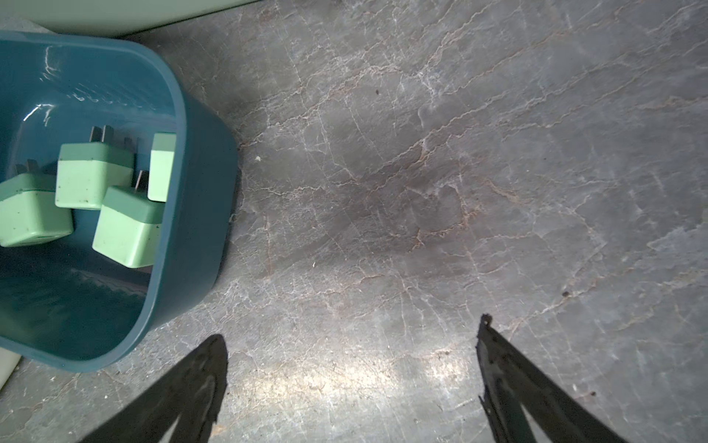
Operator: Operator check: the teal storage box located at x=82, y=306 left or right of TCP?
Robot: left
Operator: How much more forward travel do the fingers need to be level with the teal storage box located at x=82, y=306?
Robot: roughly 6.9 centimetres
